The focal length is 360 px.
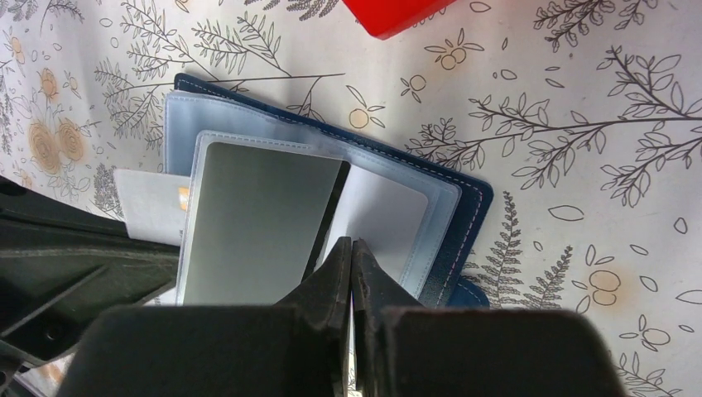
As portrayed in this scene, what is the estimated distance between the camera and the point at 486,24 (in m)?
0.12

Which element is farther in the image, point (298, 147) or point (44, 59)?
point (44, 59)

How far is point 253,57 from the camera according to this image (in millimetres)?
160

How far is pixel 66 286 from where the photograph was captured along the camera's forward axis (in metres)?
0.15

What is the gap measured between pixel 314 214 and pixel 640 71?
0.384 ft

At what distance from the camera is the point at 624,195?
0.11 m

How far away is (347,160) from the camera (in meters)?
0.14

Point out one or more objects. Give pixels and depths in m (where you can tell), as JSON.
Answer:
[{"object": "clear leaf", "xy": [385, 206]}, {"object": "grey insert", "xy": [257, 222], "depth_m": 0.141}]

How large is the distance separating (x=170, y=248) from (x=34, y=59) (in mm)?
204

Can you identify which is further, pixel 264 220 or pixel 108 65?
pixel 108 65

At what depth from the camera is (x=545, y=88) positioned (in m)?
0.11

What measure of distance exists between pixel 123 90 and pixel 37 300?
0.12 m

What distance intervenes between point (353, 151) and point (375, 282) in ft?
0.21

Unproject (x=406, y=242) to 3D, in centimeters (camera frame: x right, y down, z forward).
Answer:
(2.1, 1.6, 14.3)

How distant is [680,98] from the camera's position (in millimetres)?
100

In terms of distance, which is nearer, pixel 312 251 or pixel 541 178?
pixel 541 178

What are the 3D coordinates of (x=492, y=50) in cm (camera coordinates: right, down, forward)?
(4.6, -5.0, 11.7)

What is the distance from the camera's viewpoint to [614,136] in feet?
0.36
